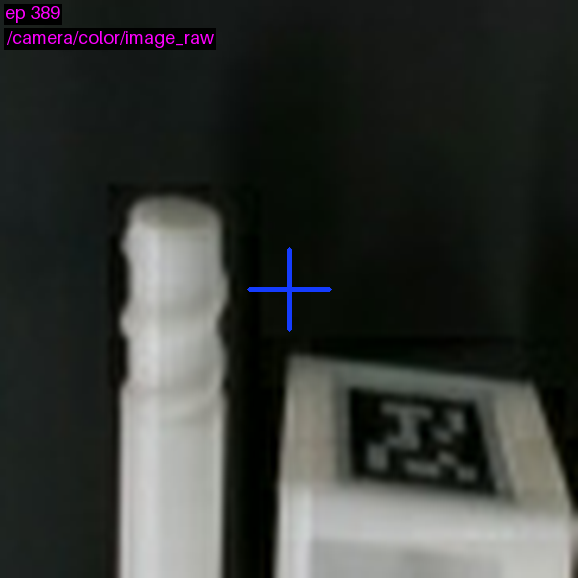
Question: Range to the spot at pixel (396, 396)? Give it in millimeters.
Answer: Approx. 151 mm

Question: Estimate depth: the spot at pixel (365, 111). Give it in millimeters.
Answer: Approx. 152 mm

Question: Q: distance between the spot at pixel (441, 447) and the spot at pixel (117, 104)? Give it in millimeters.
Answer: Approx. 56 mm

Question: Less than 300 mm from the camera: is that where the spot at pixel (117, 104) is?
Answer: Yep

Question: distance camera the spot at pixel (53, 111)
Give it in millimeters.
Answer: Approx. 154 mm

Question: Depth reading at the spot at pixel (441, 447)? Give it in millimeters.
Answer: Approx. 140 mm

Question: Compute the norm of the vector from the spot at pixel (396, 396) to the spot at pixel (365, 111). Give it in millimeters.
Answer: Approx. 25 mm

